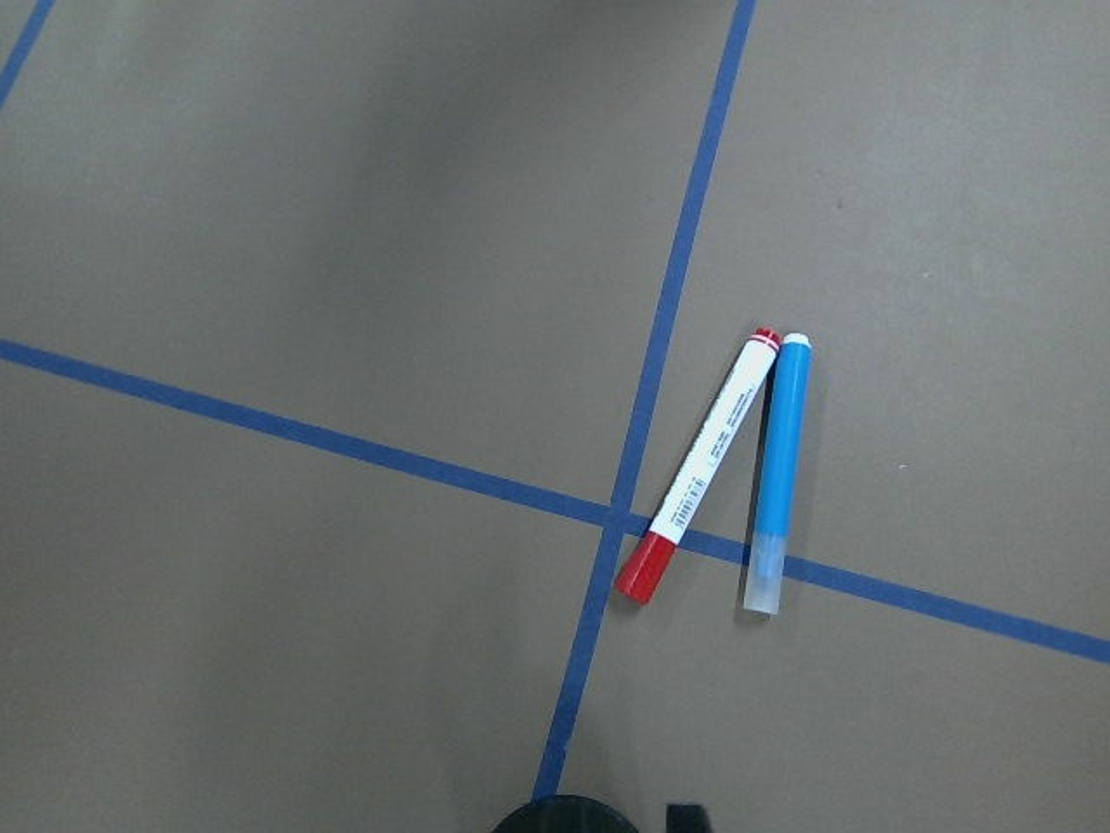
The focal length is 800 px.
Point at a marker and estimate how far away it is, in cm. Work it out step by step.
Position in the image: (642, 573)
Edge pixels: (630, 595), (768, 331)
Size in pixels = sqrt((768 - 630)**2 + (595 - 331)**2) = 298 px
Physical size ~ 14.2 cm
Distance = focal length * physical size / size in pixels = 800 * 14.2 / 298 = 38.1 cm
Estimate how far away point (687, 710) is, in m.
0.358
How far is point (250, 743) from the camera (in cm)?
36.3
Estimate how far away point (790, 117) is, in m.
0.429
